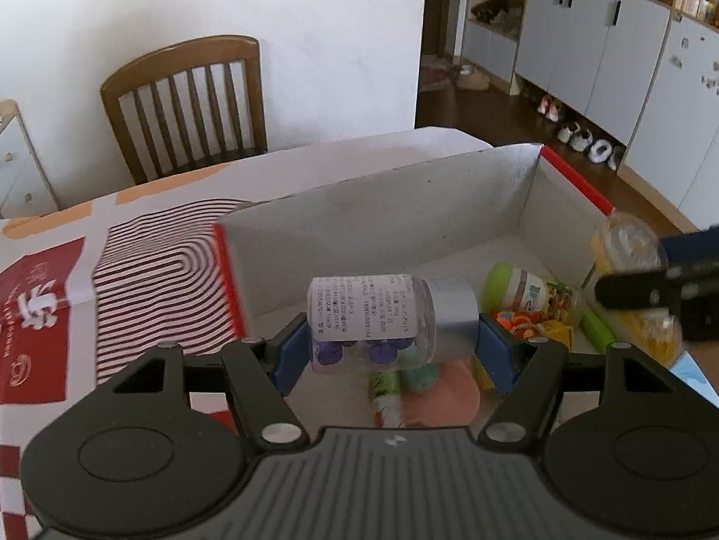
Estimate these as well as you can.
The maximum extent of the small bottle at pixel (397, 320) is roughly 6.2 cm.
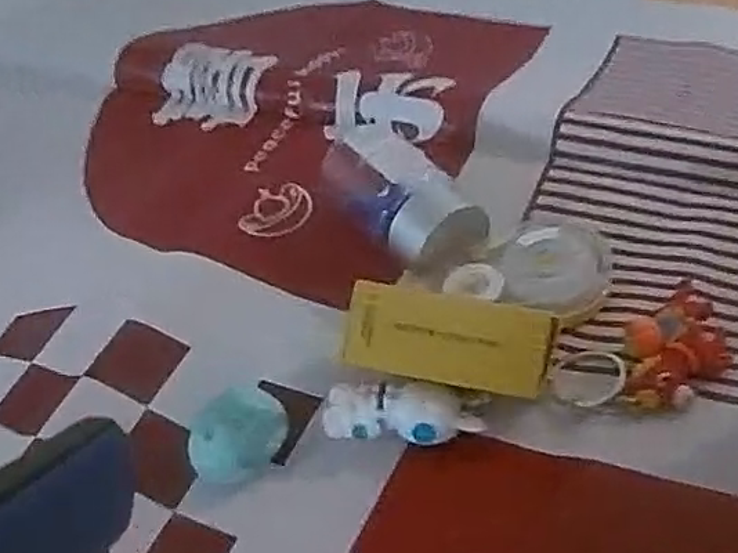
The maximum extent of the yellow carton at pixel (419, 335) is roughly 7.1 cm.
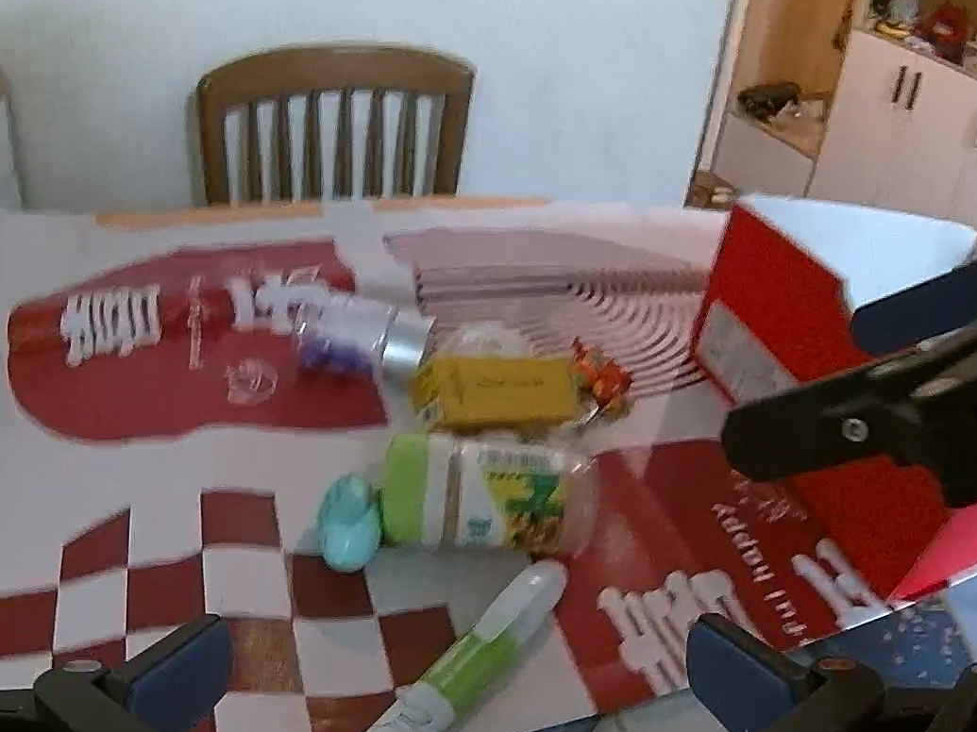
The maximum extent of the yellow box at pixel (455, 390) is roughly 7.7 cm.
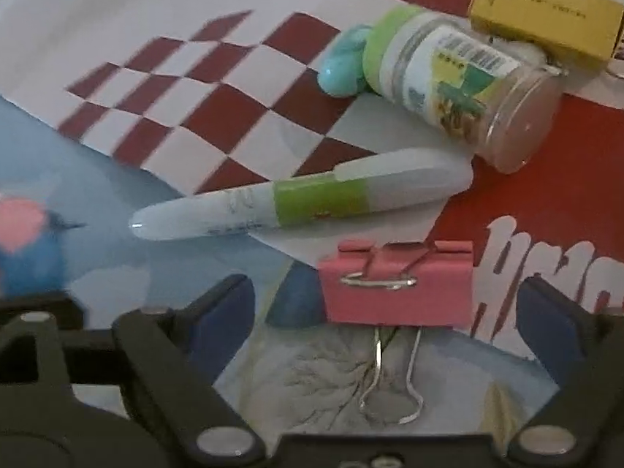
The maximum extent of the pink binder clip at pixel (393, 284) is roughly 5.0 cm.
